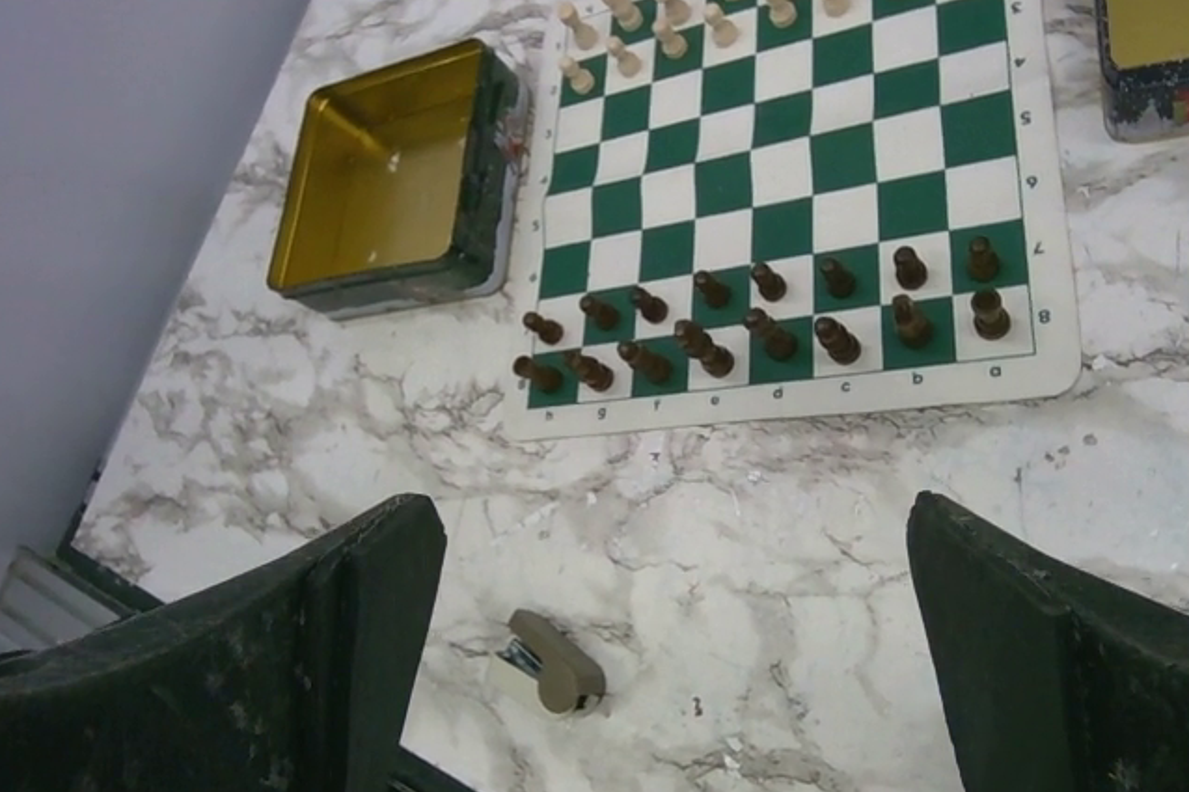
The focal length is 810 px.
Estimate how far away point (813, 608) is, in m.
0.402
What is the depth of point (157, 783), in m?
0.073
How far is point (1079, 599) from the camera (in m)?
0.092
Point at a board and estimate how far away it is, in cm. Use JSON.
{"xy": [841, 138], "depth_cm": 46.7}
